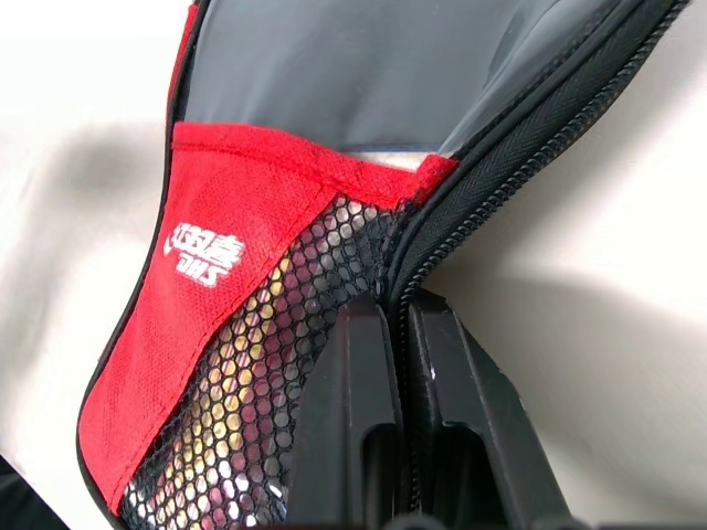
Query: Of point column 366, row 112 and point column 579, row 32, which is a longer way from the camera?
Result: Point column 366, row 112.
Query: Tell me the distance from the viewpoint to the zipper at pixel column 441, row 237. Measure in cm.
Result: About 8.4 centimeters.
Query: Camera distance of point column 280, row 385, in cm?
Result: About 9.8 centimeters.
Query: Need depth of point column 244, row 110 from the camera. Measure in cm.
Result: About 13.8 centimeters.
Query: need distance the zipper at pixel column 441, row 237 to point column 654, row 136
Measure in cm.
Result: About 5.0 centimeters.
